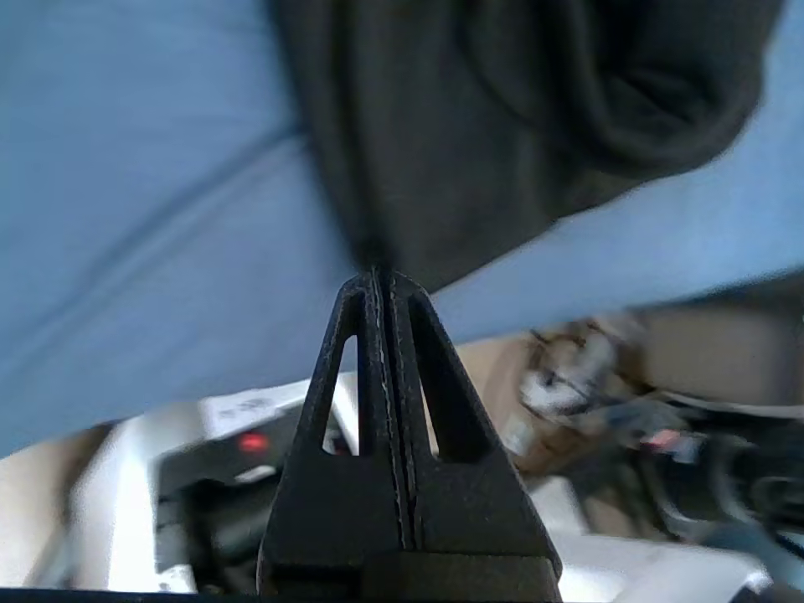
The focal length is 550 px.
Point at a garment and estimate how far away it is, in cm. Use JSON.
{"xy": [507, 110], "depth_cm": 41.5}
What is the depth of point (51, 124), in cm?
28.2
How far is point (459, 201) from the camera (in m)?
0.400
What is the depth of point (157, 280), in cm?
32.4
